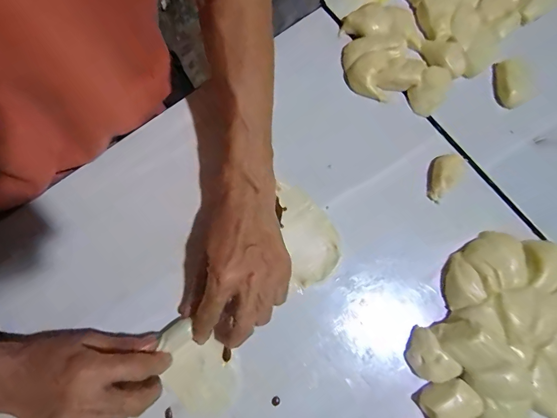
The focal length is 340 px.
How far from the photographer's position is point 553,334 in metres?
0.359

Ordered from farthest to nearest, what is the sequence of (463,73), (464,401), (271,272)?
(463,73)
(464,401)
(271,272)

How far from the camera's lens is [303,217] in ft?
1.197

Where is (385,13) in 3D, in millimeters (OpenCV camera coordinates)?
(125, -231, 413)

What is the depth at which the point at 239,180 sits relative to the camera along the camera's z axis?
30.4 cm

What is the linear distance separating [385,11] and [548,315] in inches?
14.60

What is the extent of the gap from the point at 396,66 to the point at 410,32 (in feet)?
0.189

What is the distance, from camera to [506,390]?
1.088 feet

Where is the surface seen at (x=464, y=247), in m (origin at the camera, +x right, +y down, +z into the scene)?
(0.194, 0.041, 0.374)

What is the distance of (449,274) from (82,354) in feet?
1.179

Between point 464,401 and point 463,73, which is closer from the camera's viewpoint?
point 464,401

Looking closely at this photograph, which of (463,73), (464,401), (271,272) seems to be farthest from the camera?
(463,73)

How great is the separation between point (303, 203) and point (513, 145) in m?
0.278

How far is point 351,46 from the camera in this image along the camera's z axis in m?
0.405

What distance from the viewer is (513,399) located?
332mm

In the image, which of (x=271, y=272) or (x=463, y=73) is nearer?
(x=271, y=272)

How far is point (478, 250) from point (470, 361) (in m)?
0.109

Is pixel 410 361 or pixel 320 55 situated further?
pixel 320 55

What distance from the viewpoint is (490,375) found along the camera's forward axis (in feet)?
1.090

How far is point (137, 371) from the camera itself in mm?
280

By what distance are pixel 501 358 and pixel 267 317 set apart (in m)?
0.224

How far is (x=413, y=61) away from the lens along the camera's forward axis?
0.412 metres

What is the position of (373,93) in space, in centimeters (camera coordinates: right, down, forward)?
(10.8, -13.4, 40.5)
